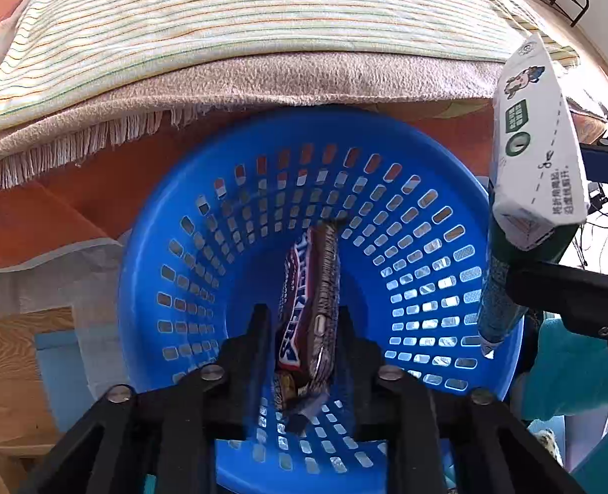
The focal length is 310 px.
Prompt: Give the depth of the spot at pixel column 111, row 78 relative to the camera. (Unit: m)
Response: Somewhere near 0.102 m.

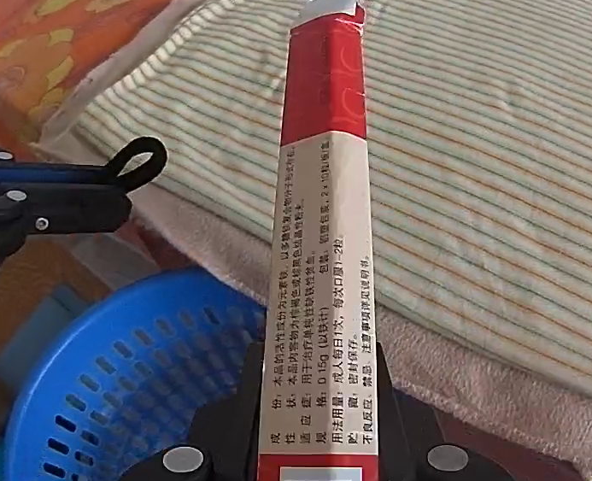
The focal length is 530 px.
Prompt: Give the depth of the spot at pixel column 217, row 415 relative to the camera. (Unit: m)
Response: Somewhere near 0.090 m.

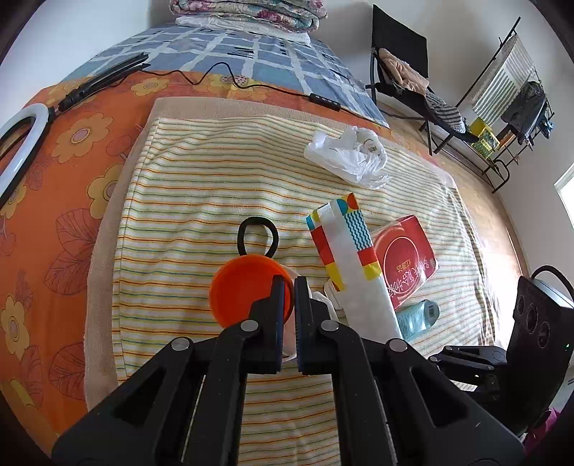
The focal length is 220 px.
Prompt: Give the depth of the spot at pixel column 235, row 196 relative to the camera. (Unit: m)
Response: Somewhere near 0.194 m.

